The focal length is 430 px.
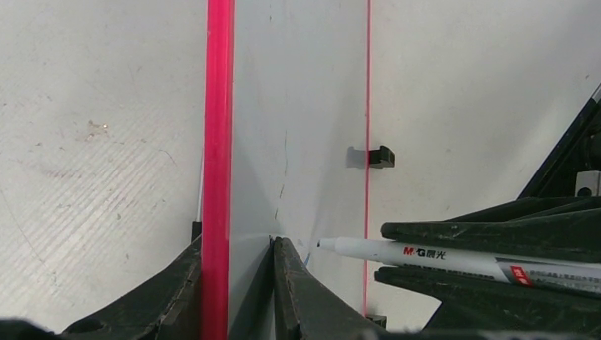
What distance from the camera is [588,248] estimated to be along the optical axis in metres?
0.137

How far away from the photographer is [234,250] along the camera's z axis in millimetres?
114

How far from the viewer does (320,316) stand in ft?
0.269

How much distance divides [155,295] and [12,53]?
33.0 cm

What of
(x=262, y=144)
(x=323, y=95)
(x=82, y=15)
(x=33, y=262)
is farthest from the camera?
(x=82, y=15)

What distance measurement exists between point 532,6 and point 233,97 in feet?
1.571

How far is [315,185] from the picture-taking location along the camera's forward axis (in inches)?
8.21

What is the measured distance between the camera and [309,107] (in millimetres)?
201

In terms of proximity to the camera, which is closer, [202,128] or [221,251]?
[221,251]

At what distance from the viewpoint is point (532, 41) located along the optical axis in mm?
486

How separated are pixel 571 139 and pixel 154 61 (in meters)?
0.439

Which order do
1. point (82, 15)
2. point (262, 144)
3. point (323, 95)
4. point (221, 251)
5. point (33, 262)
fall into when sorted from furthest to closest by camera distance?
point (82, 15) → point (33, 262) → point (323, 95) → point (262, 144) → point (221, 251)

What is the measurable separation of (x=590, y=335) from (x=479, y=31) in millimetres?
397

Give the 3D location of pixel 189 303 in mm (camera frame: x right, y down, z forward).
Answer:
(-25, 30, 94)

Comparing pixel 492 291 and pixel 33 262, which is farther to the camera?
pixel 33 262

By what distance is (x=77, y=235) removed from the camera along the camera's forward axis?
0.331 meters

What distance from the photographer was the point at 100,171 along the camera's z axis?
0.341m

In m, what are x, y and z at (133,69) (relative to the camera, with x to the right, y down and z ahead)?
(-0.140, -0.084, 0.354)

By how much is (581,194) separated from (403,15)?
10.50 inches

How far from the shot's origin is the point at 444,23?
454 millimetres

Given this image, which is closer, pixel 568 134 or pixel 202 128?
pixel 202 128

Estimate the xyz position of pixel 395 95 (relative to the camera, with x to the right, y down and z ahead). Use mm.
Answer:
(90, -71, 431)

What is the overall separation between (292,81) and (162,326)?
12.4 cm
